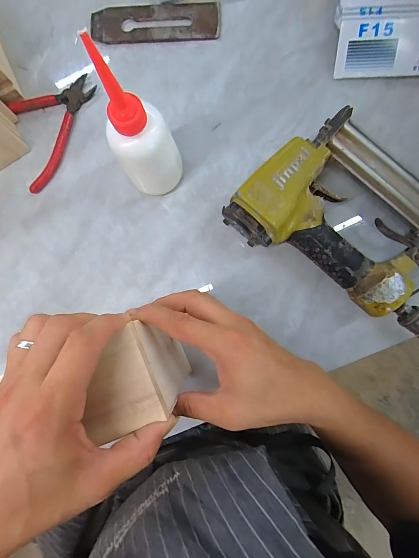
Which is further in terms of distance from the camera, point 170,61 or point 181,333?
point 170,61

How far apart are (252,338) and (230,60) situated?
0.329 m

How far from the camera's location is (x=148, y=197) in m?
0.346

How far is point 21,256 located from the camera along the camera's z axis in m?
0.352

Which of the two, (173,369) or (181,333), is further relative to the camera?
(173,369)

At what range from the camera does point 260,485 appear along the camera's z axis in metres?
0.198

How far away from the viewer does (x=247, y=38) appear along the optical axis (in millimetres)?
341

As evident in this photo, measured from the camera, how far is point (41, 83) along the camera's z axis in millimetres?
363

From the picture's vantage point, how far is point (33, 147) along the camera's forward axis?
35.7 cm

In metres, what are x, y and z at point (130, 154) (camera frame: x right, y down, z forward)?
(-0.073, -0.114, 0.264)

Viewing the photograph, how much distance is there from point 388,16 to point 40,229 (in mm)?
452

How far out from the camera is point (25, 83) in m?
0.365

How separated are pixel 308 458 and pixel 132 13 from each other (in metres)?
0.612

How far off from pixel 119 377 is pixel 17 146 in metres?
0.315

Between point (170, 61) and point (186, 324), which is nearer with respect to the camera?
point (186, 324)

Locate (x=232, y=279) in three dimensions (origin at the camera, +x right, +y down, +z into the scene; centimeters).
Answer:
(2.7, 0.1, 33.5)

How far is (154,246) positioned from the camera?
342 mm

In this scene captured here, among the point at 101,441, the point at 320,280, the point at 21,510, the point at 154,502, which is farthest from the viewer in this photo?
the point at 320,280

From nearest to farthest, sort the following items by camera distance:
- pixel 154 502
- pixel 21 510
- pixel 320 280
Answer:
pixel 21 510, pixel 154 502, pixel 320 280

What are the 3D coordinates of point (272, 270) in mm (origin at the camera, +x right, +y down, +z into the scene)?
(73, -10, 333)

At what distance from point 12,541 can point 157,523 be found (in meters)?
0.102

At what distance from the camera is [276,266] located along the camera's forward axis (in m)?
0.333

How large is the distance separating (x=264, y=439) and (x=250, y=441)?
22 millimetres
